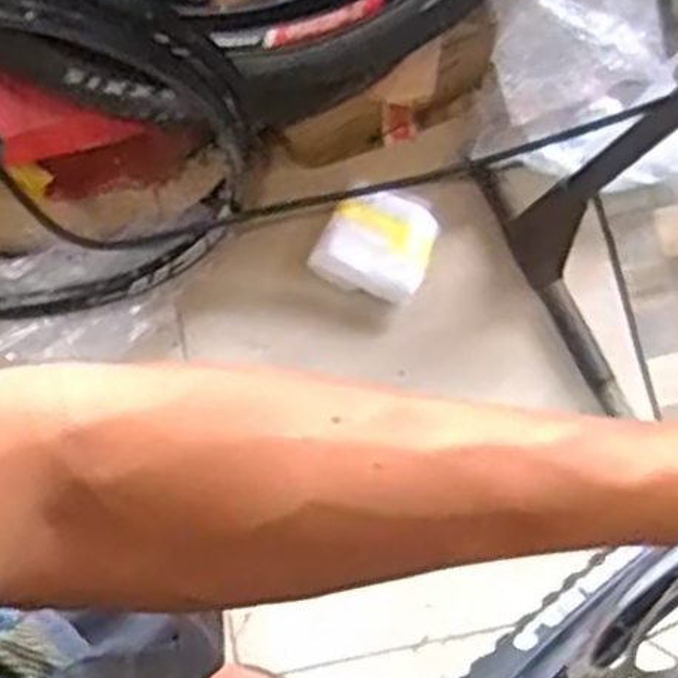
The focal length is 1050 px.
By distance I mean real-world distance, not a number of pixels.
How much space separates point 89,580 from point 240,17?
0.924m

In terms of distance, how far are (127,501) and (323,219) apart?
111.2cm

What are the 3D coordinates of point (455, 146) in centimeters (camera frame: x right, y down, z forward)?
(15.9, -26.2, 141.8)

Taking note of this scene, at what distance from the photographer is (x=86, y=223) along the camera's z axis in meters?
1.431

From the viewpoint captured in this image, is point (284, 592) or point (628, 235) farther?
point (628, 235)

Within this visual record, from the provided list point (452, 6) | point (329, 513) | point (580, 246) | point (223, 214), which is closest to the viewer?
point (329, 513)

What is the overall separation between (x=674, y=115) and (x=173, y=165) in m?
0.645

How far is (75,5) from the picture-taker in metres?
0.964

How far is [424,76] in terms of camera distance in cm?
121.2

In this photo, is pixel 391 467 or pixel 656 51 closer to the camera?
pixel 391 467

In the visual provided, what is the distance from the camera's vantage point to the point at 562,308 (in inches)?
56.00

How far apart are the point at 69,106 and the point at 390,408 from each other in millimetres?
1002

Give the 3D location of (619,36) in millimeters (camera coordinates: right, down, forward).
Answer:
(386, -416, 1431)

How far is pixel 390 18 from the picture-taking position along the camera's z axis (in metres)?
1.086

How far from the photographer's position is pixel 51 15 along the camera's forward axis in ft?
3.138

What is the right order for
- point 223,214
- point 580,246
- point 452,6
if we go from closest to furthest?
point 452,6, point 223,214, point 580,246

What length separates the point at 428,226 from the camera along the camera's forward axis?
1380 mm

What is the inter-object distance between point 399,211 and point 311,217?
121mm

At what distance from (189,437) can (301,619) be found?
1.069 m

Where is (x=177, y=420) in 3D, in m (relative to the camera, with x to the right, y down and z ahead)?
(-0.048, 0.024, 0.312)

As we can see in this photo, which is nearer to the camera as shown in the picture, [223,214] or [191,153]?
[223,214]

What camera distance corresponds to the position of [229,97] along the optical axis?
1.180 metres

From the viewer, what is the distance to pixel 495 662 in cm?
72.1
